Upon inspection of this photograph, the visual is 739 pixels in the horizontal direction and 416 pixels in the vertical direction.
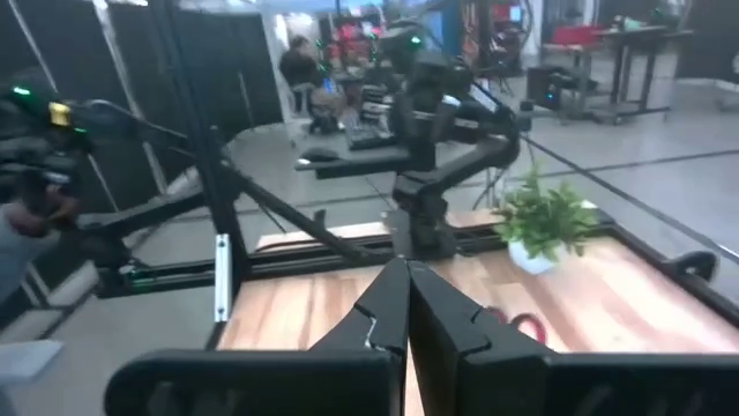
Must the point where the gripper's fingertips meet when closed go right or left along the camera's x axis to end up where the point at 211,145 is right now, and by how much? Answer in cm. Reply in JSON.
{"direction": "left", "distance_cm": 27.2}

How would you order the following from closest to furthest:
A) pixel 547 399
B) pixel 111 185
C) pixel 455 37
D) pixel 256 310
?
pixel 547 399, pixel 256 310, pixel 455 37, pixel 111 185

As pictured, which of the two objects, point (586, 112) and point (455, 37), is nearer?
point (455, 37)

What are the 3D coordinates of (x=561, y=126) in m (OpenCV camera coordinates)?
(2.267, -0.997, 4.408)

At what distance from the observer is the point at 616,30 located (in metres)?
4.217

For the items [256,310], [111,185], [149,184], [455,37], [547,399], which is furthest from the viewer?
[149,184]

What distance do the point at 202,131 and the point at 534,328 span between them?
1.952ft

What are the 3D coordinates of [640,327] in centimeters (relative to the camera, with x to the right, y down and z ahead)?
(38.3, 16.6, 52.4)

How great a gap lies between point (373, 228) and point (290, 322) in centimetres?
31.1

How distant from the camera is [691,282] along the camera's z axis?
1.883ft

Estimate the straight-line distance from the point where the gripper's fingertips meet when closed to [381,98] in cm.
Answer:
48.0

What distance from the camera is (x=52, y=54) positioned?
7.500 ft

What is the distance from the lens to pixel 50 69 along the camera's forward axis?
2266 millimetres

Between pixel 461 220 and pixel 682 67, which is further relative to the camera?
pixel 682 67

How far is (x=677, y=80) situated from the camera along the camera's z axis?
14.245 feet

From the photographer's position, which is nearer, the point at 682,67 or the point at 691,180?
the point at 691,180

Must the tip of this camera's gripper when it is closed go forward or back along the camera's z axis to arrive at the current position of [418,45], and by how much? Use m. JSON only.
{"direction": "forward", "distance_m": 0.449}

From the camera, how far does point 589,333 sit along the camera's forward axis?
1.718ft

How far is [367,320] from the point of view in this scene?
6.9 centimetres

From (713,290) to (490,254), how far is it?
330 mm

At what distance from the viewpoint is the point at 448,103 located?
550 mm

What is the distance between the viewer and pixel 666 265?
23.99 inches

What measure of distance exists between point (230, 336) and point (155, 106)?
11.206 ft

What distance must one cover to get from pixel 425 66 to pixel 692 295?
0.536 meters

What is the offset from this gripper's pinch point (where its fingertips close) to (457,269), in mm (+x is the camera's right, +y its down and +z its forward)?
(151, 91, 583)

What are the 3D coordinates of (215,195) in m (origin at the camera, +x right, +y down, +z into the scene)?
(-0.270, -0.025, 0.645)

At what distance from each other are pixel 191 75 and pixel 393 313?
61.5 centimetres
